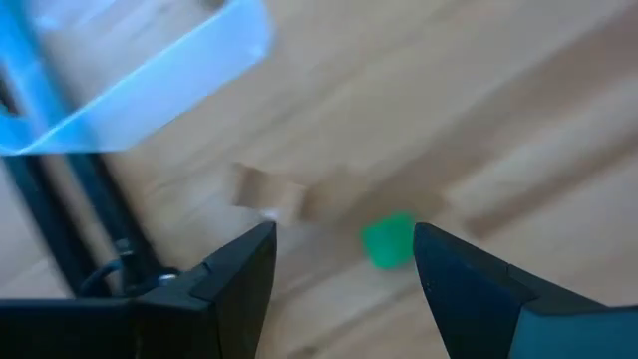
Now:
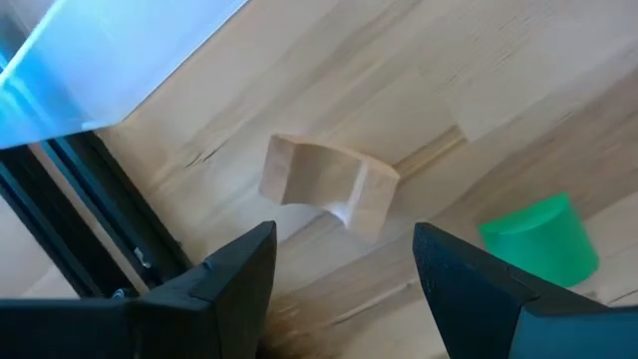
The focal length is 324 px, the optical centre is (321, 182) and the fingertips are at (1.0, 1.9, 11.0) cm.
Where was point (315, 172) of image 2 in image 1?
[255, 185]
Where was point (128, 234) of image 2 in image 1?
[117, 230]
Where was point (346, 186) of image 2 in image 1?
[277, 198]
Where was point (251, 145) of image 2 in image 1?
[215, 171]
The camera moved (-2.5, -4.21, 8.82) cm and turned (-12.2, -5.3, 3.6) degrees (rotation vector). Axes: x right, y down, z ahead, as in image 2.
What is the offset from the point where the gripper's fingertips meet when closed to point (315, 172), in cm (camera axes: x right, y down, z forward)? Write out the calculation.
Same point in image 1: (255, 185)
Lens distortion: small
Corrected for the turn = (255, 185) rotated by (12.2, 5.3, -3.6) degrees = (283, 119)
Parallax in y = 119 - 172 = -53 px
Pixels from centre = 119 - 182 = -63 px
Depth = (focal length × move down - pixels from centre × move ahead) / parallax = (324 × (-4.21) - (-63) × 8.82) / (-53) = (-1364.04 - (-555.66)) / (-53) = -808.38 / (-53) = 15.3 cm
Right of the camera = (x - centre x) × depth / focal length = (315 - 321) × 15.3 / 324 = -0.3 cm
Down from the camera = (y - centre y) × depth / focal length = (172 - 182) × 15.3 / 324 = -0.5 cm
Offset = (right, down, depth) - fingertips = (-0.3, -0.5, 15.3) - (1.0, 1.9, 11.0) = (-1.3, -2.4, 4.3) cm
Between the fingers? no
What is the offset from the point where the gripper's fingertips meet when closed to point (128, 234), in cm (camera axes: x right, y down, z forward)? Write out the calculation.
Same point in image 1: (117, 230)
Lens distortion: small
Corrected for the turn = (117, 230) rotated by (12.2, 5.3, -3.6) degrees = (160, 171)
Parallax in y = 171 - 234 = -63 px
Pixels from centre = 171 - 182 = -11 px
Depth = (focal length × move down - pixels from centre × move ahead) / parallax = (324 × (-4.21) - (-11) × 8.82) / (-63) = (-1364.04 - (-97.02)) / (-63) = -1267.02 / (-63) = 20.1 cm
Right of the camera = (x - centre x) × depth / focal length = (128 - 321) × 20.1 / 324 = -12.0 cm
Down from the camera = (y - centre y) × depth / focal length = (234 - 182) × 20.1 / 324 = 3.2 cm
Offset = (right, down, depth) - fingertips = (-12.0, 3.2, 20.1) - (1.0, 1.9, 11.0) = (-13.0, 1.3, 9.1) cm
Between the fingers? no
